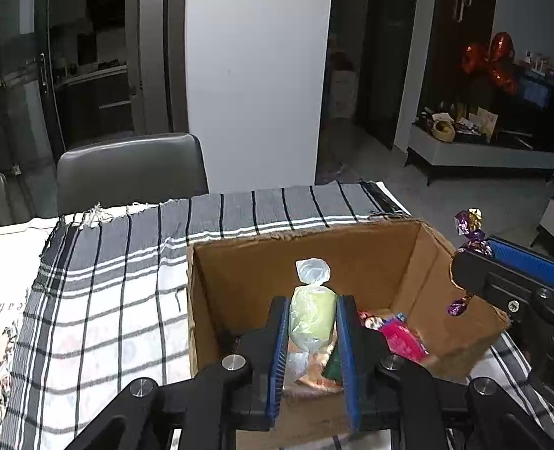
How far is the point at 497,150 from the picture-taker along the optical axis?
2072 mm

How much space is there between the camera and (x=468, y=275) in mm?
113

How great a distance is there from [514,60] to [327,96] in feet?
6.820

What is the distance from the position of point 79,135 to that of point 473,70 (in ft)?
12.645

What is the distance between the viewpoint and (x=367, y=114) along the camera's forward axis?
309.8 centimetres

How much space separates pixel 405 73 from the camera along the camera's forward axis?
90.10 inches

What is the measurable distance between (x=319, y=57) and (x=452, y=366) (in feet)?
4.236

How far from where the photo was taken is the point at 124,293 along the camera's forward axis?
402mm

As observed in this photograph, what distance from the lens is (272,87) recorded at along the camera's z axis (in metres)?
1.223

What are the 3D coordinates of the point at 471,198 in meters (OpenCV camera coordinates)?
(1.525, -0.214, 2.053)

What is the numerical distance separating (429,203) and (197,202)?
1.873 metres

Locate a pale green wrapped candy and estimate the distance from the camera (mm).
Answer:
[313, 316], 120 mm

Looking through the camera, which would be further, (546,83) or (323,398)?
(546,83)

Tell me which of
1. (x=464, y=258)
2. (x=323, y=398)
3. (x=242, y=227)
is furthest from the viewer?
(x=242, y=227)

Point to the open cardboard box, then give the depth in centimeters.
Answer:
[265,257], 27.6 centimeters

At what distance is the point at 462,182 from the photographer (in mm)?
2271

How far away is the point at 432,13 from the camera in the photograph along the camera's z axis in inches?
67.46

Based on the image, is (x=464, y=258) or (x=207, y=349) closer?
(x=464, y=258)

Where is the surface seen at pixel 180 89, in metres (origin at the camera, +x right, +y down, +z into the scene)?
(-0.417, -0.566, 1.155)
